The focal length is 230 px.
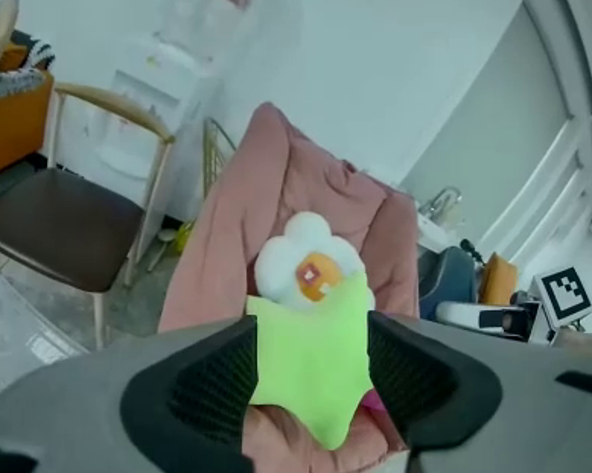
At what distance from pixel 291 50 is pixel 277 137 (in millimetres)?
541

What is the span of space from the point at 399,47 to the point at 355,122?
41.2cm

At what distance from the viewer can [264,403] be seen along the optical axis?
0.40 metres

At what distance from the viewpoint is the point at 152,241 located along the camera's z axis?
1059 mm

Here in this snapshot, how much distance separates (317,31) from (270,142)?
2.106 ft

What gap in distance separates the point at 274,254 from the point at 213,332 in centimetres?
44.1

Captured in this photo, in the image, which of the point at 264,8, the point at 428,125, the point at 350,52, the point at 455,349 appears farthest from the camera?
the point at 428,125

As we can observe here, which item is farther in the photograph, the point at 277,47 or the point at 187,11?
the point at 277,47

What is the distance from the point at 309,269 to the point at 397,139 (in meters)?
0.90

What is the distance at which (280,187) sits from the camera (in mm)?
568

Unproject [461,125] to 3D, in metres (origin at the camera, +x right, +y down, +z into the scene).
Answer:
(1.005, -0.646, 1.091)

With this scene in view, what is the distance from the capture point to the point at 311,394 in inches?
14.39

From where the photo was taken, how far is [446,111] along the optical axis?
981 millimetres

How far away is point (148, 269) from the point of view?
94.4 centimetres

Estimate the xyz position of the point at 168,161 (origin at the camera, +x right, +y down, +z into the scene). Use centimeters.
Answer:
(-39.5, -21.9, 63.2)

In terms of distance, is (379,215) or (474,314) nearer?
(474,314)

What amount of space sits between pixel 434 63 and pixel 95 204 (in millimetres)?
1480

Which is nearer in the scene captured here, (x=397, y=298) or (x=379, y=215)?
(x=397, y=298)

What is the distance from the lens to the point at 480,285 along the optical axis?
1.02 meters

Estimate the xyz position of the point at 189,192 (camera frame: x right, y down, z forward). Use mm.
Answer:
(-528, -208, 1070)

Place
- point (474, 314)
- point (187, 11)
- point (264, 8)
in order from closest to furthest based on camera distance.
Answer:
point (474, 314), point (187, 11), point (264, 8)

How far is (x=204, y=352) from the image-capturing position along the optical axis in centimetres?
7.9

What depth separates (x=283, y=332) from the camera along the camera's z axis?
41.0 cm
